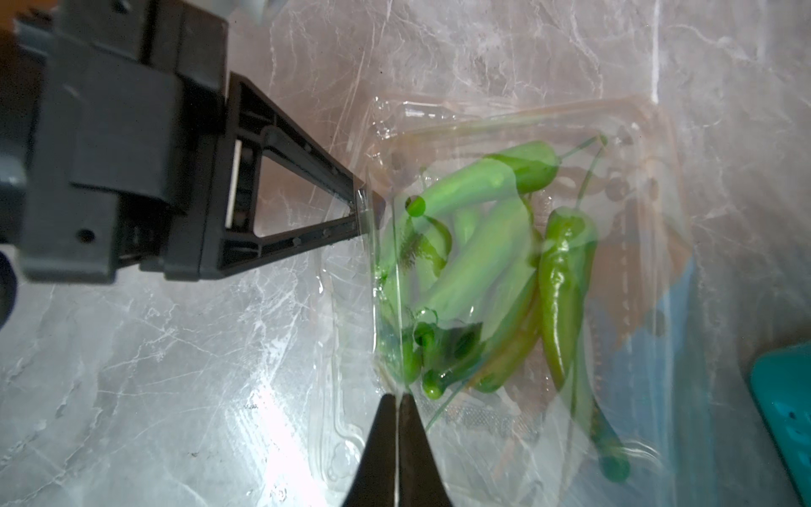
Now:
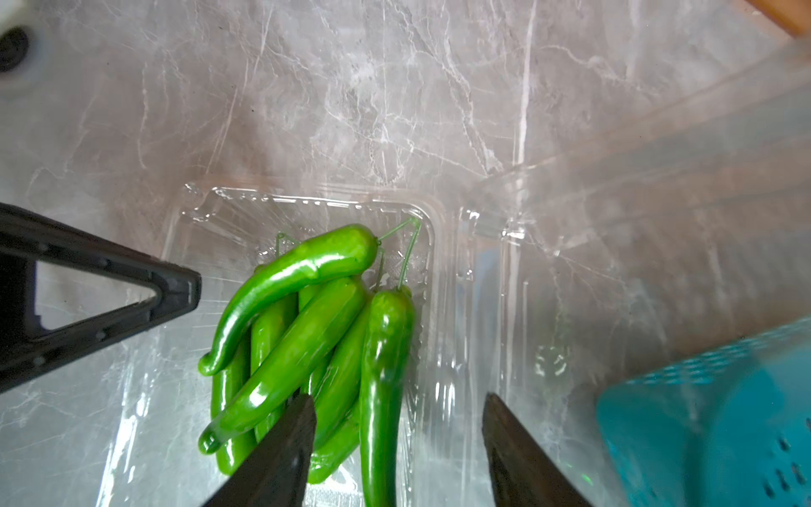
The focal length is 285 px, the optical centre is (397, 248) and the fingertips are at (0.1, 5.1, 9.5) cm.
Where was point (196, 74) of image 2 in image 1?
[323, 36]
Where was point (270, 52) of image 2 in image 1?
[396, 18]
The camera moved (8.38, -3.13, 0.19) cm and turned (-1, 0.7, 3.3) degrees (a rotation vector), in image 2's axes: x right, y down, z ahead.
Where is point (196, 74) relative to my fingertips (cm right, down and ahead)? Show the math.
Match in image 1: (323, 36)
Lens distortion: small
With the camera's turn undone = (323, 36) rotated by (1, -0.7, -3.3) degrees = (306, 32)
Parallax in x = 306 - 196 = 110 px
Pixels from centre = 306 - 397 = -91 px
Depth = (focal length * move right - pixels from centre * move ahead) / parallax = (285 * 8.38 - (-91) * 0.19) / 110 = (2388.3 - (-17.29)) / 110 = 2405.59 / 110 = 21.9 cm
Right of the camera ≈ -15.5 cm
Down from the camera ≈ -12.5 cm
Offset = (right, down, depth) - fingertips = (-15.5, -12.5, 21.9) - (0.1, 5.1, 9.5) = (-15.6, -17.6, 12.4) cm
Would the fingertips close on that exact spot? no
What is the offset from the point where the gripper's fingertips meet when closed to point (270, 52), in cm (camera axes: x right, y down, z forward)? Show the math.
Match in image 1: (396, 18)
Lens distortion: small
With the camera's turn undone = (396, 18) rotated by (1, -0.7, -3.3) degrees = (379, 10)
Parallax in x = 379 - 270 = 109 px
Pixels from centre = 379 - 397 = -18 px
Depth = (focal length * move right - pixels from centre * move ahead) / parallax = (285 * 8.38 - (-18) * 0.19) / 109 = (2388.3 - (-3.42)) / 109 = 2391.72 / 109 = 21.9 cm
Right of the camera ≈ -9.8 cm
Down from the camera ≈ -14.1 cm
Offset = (right, down, depth) - fingertips = (-9.8, -14.1, 21.9) - (0.1, 5.1, 9.5) = (-9.9, -19.2, 12.4) cm
Would the fingertips close on that exact spot? no
